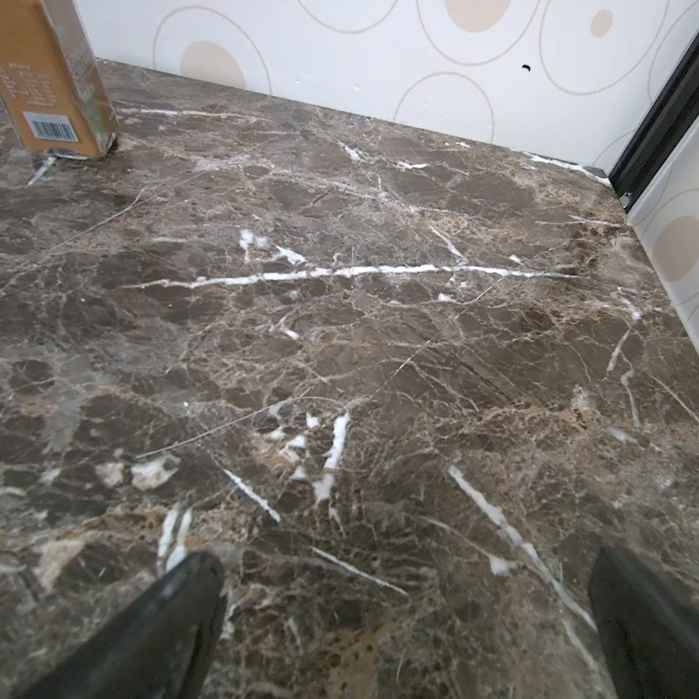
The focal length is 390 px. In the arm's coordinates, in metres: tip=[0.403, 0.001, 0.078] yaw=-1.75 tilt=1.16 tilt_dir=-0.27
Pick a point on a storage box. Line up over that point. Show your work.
Storage box: pixel (27, 37)
Going straight down, the gripper lands at: (372, 610)
Gap right in the picture ≈ -0.199 m
Gap up in the picture ≈ 0.211 m
Picture right, in the arm's axes = (cos(yaw), sin(yaw)) = (cos(-1.75), sin(-1.75)) = (-0.178, -0.984)
Picture up, in the arm's axes = (-sin(yaw), cos(yaw)) = (0.984, -0.178)
Move = gap right · picture right + gap up · picture up = -0.199 · (-0.178, -0.984) + 0.211 · (0.984, -0.178) = (0.243, 0.158) m
New position = tip + move = (0.403, 0.001) + (0.243, 0.158) = (0.646, 0.159) m
Length of the move = √(0.243² + 0.158²) = 0.290 m
Already lined up (within 0.02 m)? 0.290 ≥ 0.02, so no
